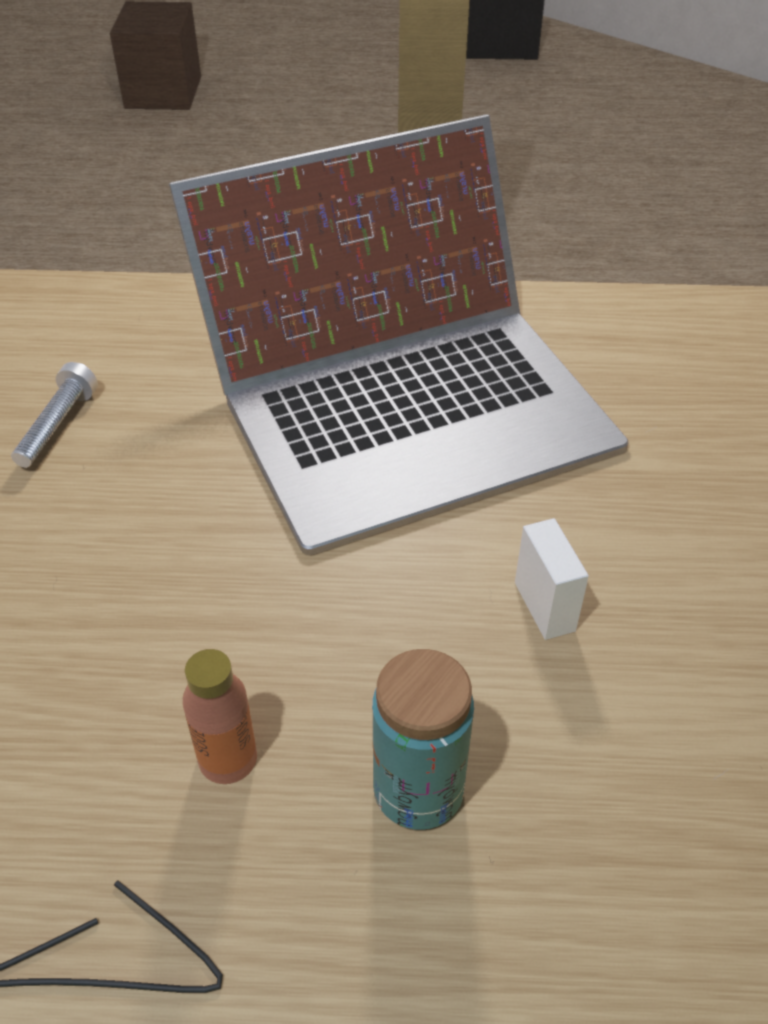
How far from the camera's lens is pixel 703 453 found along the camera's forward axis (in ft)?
3.192

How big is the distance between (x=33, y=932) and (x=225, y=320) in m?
0.563

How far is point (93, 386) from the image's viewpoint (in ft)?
3.304

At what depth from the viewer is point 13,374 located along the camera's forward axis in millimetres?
1048

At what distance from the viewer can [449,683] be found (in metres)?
0.641

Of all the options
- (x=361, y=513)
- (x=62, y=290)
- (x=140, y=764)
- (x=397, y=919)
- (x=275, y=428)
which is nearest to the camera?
(x=397, y=919)

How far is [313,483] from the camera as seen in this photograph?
929 millimetres

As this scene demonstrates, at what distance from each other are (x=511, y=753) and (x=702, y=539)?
10.93 inches

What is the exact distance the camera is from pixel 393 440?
0.965 m

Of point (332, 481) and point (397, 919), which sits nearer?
point (397, 919)

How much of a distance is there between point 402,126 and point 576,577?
147.4cm

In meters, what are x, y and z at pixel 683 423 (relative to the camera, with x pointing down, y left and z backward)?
(-0.086, -0.290, -1.001)

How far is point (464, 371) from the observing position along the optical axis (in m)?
1.033

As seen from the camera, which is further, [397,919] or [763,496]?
[763,496]

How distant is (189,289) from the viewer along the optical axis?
114.7 cm

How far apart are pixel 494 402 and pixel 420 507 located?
0.157m

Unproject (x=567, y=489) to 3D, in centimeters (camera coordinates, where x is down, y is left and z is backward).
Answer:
(-2.0, -16.7, -94.1)
